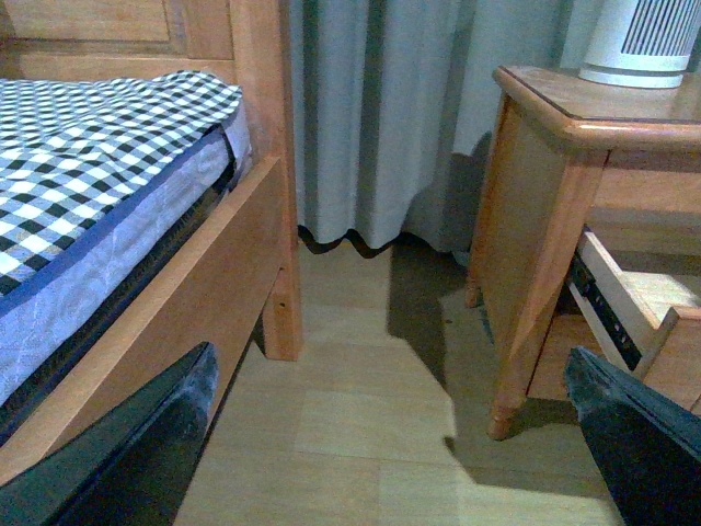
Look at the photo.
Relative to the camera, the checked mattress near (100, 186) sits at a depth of 290 mm.
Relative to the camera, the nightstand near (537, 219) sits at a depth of 516 mm.
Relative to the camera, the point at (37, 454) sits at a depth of 213 mm.
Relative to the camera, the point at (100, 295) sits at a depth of 283 mm.
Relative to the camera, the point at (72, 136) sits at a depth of 340 mm.
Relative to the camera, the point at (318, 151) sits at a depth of 978 mm.
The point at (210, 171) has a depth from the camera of 442 mm.
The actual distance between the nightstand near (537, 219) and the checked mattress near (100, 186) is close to 449 mm.
